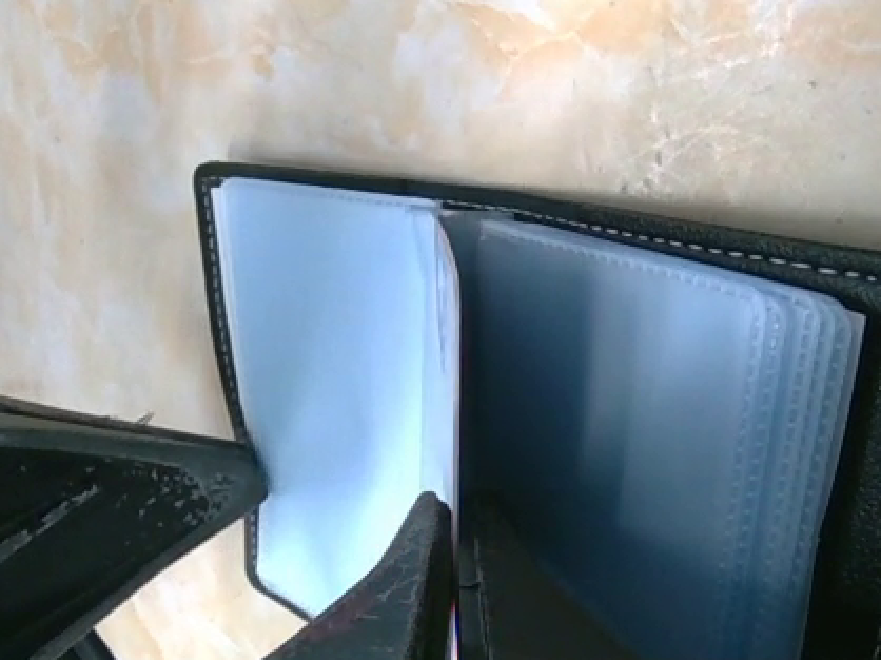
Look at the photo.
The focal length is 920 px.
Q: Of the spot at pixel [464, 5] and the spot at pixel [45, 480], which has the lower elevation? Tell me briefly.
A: The one that's lower is the spot at pixel [464, 5].
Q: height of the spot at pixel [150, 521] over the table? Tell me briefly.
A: The spot at pixel [150, 521] is 3.1 centimetres above the table.
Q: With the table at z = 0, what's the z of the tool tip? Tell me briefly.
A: The fingertips are 1.5 centimetres off the table.
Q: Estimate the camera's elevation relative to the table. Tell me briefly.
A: The lens's height over the table is 11.5 centimetres.
